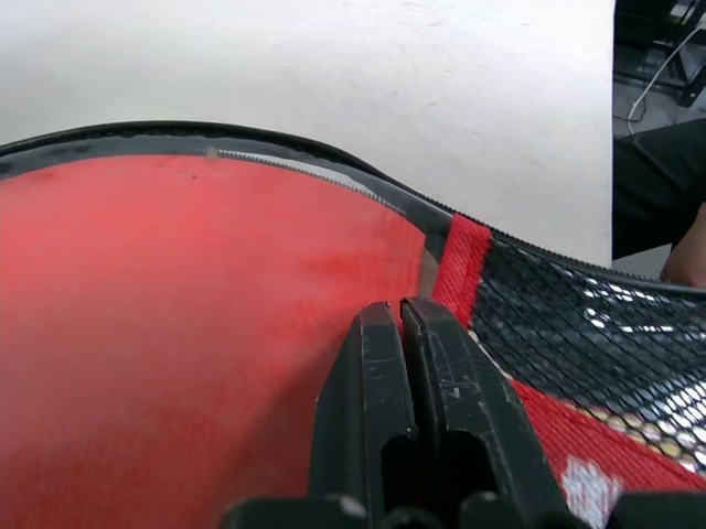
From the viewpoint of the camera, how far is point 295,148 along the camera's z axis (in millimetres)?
152

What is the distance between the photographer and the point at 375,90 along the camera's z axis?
0.725ft

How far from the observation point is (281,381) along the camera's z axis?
9.4cm

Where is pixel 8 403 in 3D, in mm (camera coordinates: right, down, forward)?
(-71, 29, 89)

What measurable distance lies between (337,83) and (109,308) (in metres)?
0.167

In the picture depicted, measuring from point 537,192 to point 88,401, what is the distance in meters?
0.172

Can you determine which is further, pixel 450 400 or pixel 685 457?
pixel 685 457

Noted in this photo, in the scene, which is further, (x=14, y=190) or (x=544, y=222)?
(x=544, y=222)

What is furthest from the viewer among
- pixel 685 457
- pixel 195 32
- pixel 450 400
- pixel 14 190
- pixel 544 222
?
pixel 195 32

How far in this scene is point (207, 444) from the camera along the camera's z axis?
8.7 centimetres

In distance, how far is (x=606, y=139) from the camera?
8.09 inches

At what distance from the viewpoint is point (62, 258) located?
0.116 metres

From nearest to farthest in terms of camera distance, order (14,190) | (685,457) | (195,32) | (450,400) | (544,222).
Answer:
(450,400), (685,457), (14,190), (544,222), (195,32)

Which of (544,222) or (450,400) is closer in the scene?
(450,400)

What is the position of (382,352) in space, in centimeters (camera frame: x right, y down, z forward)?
(0.5, 1.5, 7.4)

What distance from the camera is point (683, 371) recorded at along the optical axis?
0.104 meters

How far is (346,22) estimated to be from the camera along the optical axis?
263mm

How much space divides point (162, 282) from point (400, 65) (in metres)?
0.187

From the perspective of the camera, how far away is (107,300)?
10.6 cm

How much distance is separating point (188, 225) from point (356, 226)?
0.048 meters

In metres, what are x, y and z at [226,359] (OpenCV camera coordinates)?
(-0.027, 0.021, 0.095)

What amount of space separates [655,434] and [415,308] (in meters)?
0.062

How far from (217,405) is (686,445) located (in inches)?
4.01
